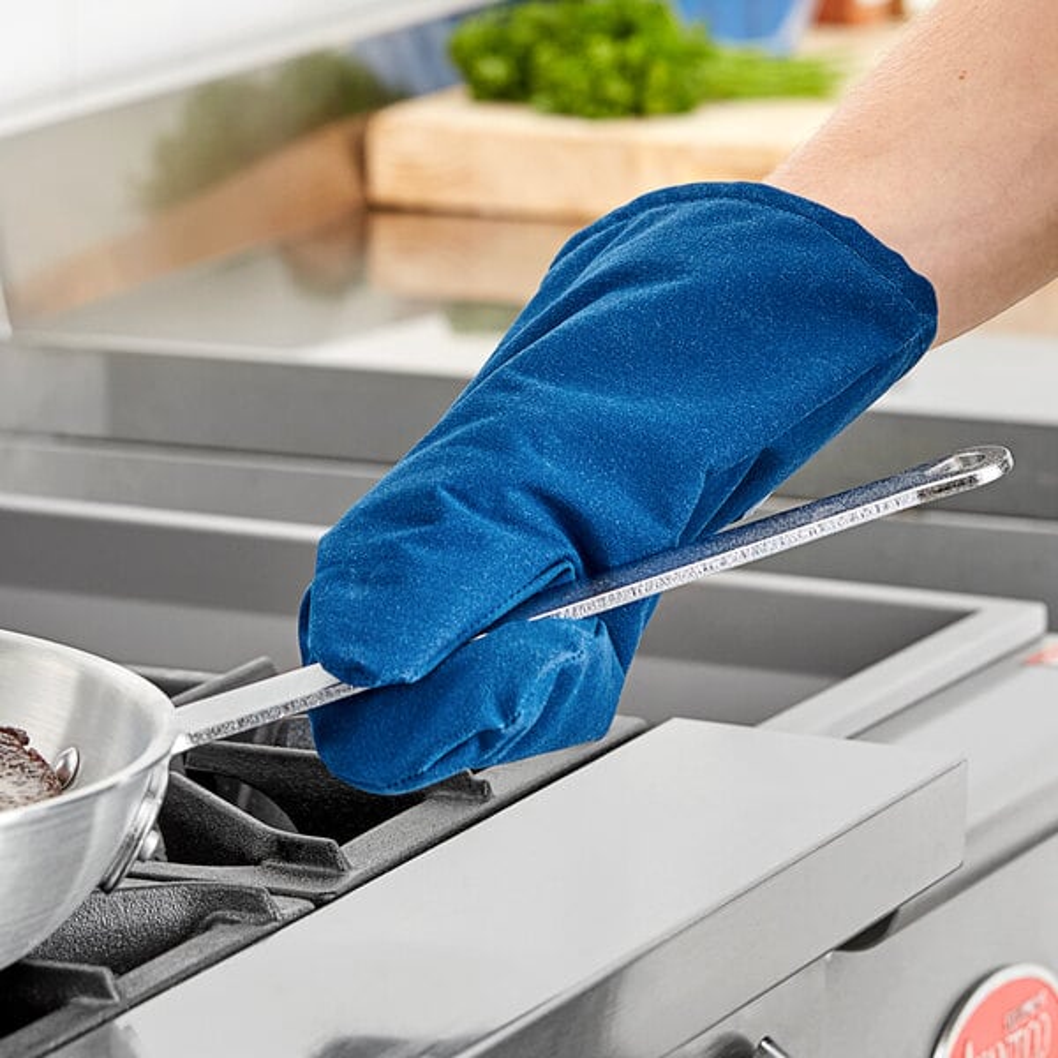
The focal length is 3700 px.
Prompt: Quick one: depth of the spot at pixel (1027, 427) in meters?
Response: Approximately 1.75 meters

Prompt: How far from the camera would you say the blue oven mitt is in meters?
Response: Approximately 1.22 meters

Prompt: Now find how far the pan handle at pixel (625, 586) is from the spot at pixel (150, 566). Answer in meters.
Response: Approximately 0.44 meters

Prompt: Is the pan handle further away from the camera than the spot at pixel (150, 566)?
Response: No

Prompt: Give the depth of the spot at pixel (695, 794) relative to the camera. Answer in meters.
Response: Approximately 1.28 meters

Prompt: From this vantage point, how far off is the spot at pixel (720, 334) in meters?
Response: Approximately 1.25 meters

